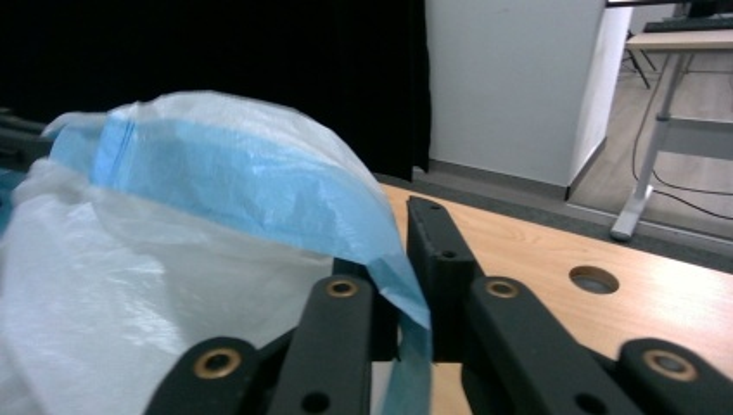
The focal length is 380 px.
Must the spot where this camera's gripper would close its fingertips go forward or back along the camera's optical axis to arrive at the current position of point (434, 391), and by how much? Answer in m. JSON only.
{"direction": "forward", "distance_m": 0.208}

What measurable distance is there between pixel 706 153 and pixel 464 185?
0.963m

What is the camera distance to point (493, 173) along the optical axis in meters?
1.916

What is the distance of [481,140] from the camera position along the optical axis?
6.172ft

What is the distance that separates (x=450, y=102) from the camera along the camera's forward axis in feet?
6.208

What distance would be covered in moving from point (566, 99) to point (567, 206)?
472 mm

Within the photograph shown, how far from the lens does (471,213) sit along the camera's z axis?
566 millimetres

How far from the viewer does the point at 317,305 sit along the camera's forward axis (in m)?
0.065

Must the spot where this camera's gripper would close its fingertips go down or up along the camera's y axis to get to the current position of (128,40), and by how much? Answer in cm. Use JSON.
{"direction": "up", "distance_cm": 45.4}

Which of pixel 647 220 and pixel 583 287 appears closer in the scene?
pixel 583 287

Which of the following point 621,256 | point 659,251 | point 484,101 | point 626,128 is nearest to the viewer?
point 621,256

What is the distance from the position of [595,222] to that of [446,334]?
5.916 feet

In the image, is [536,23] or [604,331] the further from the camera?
[536,23]

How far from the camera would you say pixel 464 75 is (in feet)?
5.862

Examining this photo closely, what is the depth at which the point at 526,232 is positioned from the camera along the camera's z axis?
51.3cm

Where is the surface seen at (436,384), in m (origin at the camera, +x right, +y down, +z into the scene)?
(0.062, 0.155, 0.327)

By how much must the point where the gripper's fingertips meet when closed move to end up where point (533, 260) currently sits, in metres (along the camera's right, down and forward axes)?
(0.197, 0.059, 0.349)

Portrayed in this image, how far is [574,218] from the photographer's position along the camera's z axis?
5.347ft

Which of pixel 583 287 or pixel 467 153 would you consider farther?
pixel 467 153

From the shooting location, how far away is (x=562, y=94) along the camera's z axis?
1.573m

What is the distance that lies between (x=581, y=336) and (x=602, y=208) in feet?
5.114

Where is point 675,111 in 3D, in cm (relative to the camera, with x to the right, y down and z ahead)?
(218.8, -67.4, 263.7)

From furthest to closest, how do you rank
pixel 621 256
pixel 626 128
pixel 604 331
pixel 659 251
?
pixel 626 128 → pixel 659 251 → pixel 621 256 → pixel 604 331

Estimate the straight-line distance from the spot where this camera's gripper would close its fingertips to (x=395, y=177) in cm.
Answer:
169.5

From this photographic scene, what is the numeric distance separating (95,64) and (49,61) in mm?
95

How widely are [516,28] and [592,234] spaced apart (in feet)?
2.986

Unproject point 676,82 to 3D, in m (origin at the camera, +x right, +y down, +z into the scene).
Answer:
(1.174, -0.471, 1.408)
